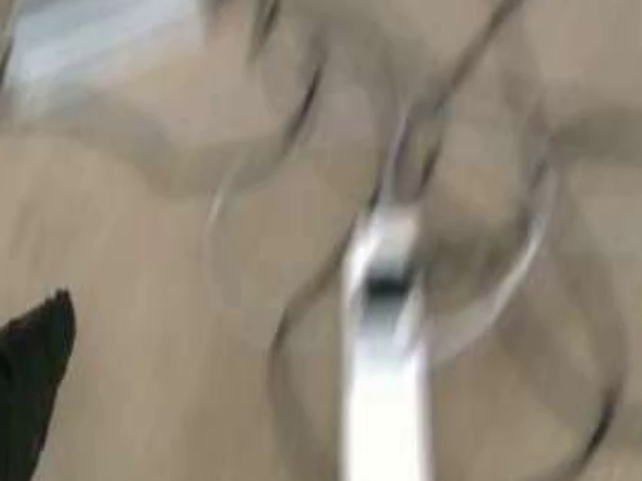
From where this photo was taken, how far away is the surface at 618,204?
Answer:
63.4 cm.
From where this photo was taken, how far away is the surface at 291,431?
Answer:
55.4 cm.
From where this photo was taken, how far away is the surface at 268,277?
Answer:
65.8 cm.
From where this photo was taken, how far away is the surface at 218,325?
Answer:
63.5 cm.
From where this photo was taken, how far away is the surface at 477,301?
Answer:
58.7 cm.
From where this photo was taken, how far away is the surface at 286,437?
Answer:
55.1 cm.
